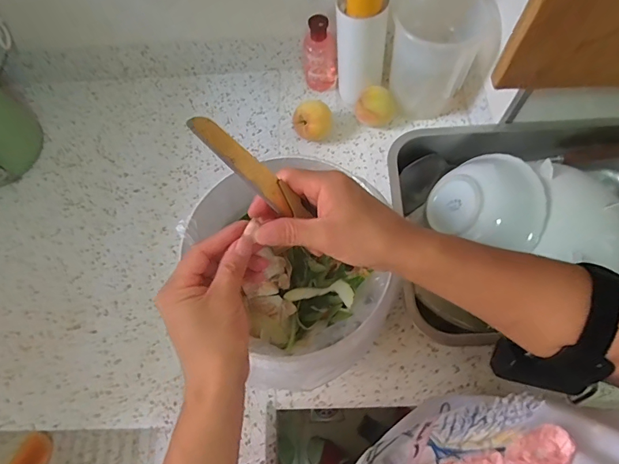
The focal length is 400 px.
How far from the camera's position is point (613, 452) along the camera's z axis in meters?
0.21

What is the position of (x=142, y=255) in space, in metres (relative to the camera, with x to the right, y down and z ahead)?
(-0.257, 0.037, 0.610)

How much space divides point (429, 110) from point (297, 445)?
0.97m

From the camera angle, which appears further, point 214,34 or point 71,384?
point 214,34

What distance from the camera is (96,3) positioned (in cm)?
62.8

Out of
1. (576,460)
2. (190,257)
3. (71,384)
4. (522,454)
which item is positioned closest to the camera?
(576,460)

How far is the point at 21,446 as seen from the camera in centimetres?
68.4

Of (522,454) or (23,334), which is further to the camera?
(23,334)

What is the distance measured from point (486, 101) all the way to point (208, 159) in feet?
1.48

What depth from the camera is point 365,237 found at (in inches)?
11.15

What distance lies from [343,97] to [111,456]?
67.7 centimetres

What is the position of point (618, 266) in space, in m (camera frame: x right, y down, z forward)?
(0.341, 0.038, 0.437)

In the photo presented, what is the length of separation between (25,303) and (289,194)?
20.14 inches

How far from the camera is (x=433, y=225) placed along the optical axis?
0.52 metres

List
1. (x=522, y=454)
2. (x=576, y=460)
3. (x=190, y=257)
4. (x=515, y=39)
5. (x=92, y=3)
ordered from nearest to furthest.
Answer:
(x=576, y=460) → (x=522, y=454) → (x=190, y=257) → (x=515, y=39) → (x=92, y=3)

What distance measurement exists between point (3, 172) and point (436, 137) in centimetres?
67.1

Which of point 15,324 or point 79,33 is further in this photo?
point 79,33

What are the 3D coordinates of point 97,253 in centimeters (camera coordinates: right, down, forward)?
(-32.8, 3.3, 61.4)

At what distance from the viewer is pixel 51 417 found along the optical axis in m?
0.53

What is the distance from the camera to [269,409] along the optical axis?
516 mm

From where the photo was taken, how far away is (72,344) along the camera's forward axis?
0.56 m

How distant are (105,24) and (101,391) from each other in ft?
1.87

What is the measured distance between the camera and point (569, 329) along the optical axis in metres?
0.28
